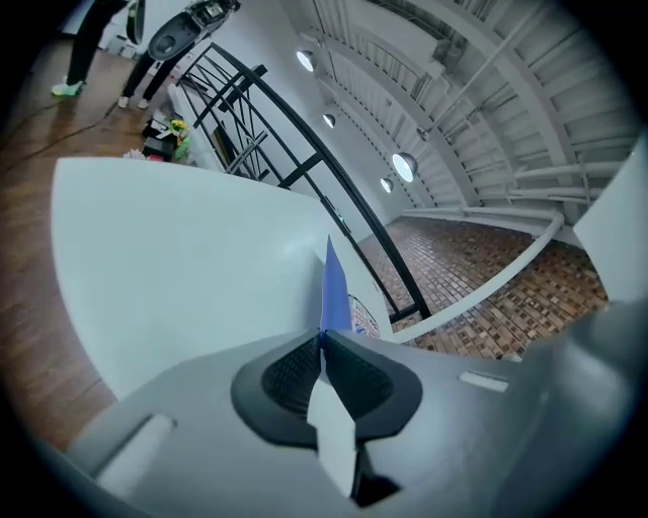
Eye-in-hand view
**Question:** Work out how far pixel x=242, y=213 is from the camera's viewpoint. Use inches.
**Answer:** 7 inches

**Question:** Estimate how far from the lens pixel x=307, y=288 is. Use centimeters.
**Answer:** 23 centimeters

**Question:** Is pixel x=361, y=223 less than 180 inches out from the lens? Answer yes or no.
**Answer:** No

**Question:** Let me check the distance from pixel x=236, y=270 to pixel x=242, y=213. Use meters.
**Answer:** 0.09 meters

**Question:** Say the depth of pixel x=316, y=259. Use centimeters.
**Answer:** 32 centimeters

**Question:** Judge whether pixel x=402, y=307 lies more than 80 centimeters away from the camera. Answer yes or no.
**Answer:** Yes

